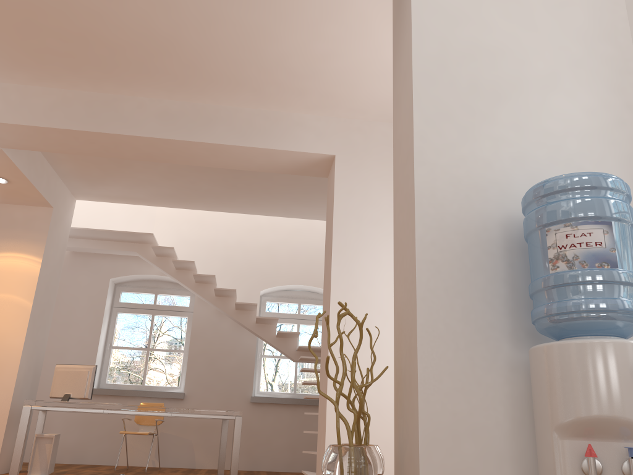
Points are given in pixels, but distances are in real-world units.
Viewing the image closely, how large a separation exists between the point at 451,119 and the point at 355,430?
139cm

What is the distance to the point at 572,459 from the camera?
5.53 ft

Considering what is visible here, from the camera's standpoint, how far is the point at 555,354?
178cm

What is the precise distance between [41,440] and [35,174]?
292 centimetres

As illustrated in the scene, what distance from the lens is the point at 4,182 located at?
19.6 ft

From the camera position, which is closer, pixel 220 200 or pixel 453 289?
pixel 453 289

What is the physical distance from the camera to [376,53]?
169 inches

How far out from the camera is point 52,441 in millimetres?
6014

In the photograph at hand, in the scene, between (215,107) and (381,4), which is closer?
(381,4)

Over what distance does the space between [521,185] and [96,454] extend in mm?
7267

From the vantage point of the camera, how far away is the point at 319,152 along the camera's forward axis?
16.6ft

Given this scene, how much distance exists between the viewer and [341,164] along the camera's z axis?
16.6 feet

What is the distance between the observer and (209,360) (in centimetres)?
815

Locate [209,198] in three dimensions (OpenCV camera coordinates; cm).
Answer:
(-141, -52, 719)

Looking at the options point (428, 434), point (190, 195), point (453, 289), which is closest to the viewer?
point (428, 434)

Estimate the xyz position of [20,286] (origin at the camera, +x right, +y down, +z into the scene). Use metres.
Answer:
(-3.41, 0.56, 6.31)

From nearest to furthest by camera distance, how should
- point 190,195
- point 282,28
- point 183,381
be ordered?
point 282,28, point 190,195, point 183,381

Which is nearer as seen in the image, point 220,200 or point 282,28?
point 282,28

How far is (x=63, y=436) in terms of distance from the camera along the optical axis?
760cm

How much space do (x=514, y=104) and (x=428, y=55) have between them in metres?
0.45

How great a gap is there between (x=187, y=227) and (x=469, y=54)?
685 cm

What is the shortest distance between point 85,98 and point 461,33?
3644mm

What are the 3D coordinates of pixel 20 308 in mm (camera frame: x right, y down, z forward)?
(-3371, 812, 6234)
